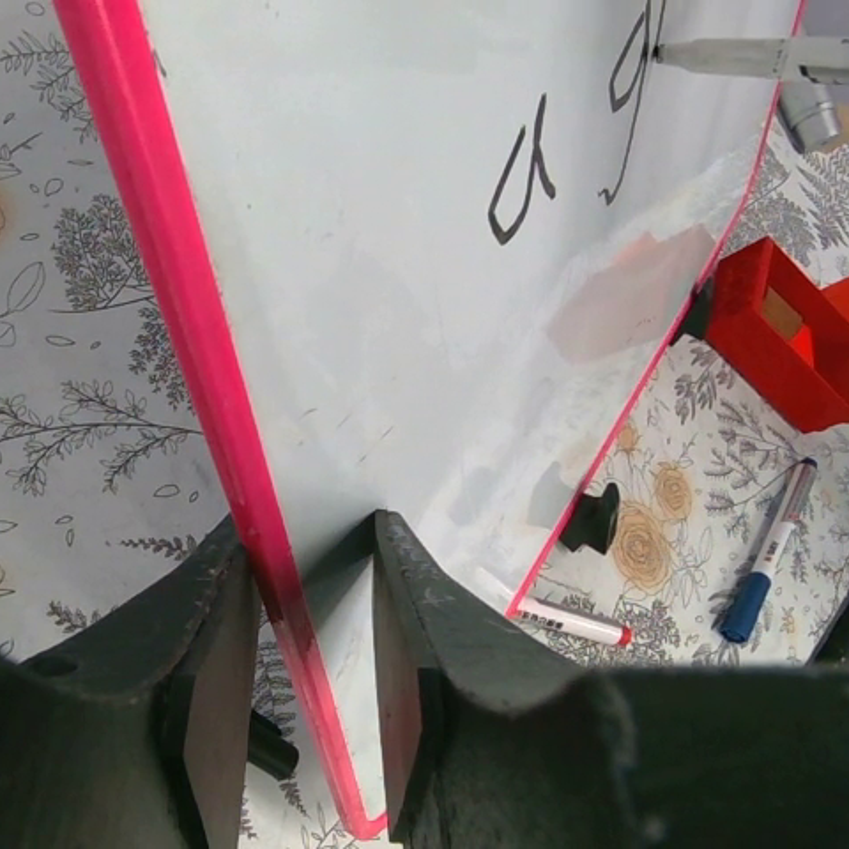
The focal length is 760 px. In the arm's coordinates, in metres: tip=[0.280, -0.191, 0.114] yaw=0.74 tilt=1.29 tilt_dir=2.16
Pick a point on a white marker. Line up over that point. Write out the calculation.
White marker: at (823, 61)
Spot straight below the gripper: (312, 528)
Gap right in the image ≈ 0.099 m
Gap up in the image ≈ 0.110 m
Image right, in the arm's axes = (cos(yaw), sin(yaw)) = (cos(0.74), sin(0.74)) = (0.738, 0.674)
Image up, in the arm's axes = (-sin(yaw), cos(yaw)) = (-0.674, 0.738)
Move = gap right × image right + gap up × image up = 0.099 × (0.738, 0.674) + 0.110 × (-0.674, 0.738) = (-0.001, 0.148) m
Goal = tip + move = (0.280, -0.191) + (-0.001, 0.148) = (0.279, -0.043) m
Length of the move = √((-0.001)² + 0.148²) = 0.148 m
Lined up already (within 0.02 m)? 0.148 ≥ 0.02, so no
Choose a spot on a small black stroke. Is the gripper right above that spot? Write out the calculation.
Small black stroke: at (504, 234)
Spot straight below the gripper: (312, 528)
Gap right in the image ≈ 0.025 m
Gap up in the image ≈ 0.056 m
Image right, in the arm's axes = (cos(yaw), sin(yaw)) = (cos(0.74), sin(0.74)) = (0.738, 0.674)
Image up, in the arm's axes = (-sin(yaw), cos(yaw)) = (-0.674, 0.738)
Move = gap right × image right + gap up × image up = 0.025 × (0.738, 0.674) + 0.056 × (-0.674, 0.738) = (-0.019, 0.058) m
Goal = tip + move = (0.280, -0.191) + (-0.019, 0.058) = (0.261, -0.133) m
Length of the move = √((-0.019)² + 0.058²) = 0.061 m
Lined up (within 0.02 m)? 0.061 ≥ 0.02, so no
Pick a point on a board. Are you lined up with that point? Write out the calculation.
Board: at (432, 186)
Spot straight below the gripper: (312, 528)
Gap right in the image ≈ -0.006 m (measured parallel to the ground, though from here the point appears right of the landing spot)
Gap up in the image ≈ 0.044 m
Image right, in the arm's axes = (cos(yaw), sin(yaw)) = (cos(0.74), sin(0.74)) = (0.738, 0.674)
Image up, in the arm's axes = (-sin(yaw), cos(yaw)) = (-0.674, 0.738)
Move = gap right × image right + gap up × image up = -0.006 × (0.738, 0.674) + 0.044 × (-0.674, 0.738) = (-0.034, 0.028) m
Goal = tip + move = (0.280, -0.191) + (-0.034, 0.028) = (0.246, -0.163) m
Length of the move = √((-0.034)² + 0.028²) = 0.044 m
Lined up (within 0.02 m)? 0.044 ≥ 0.02, so no
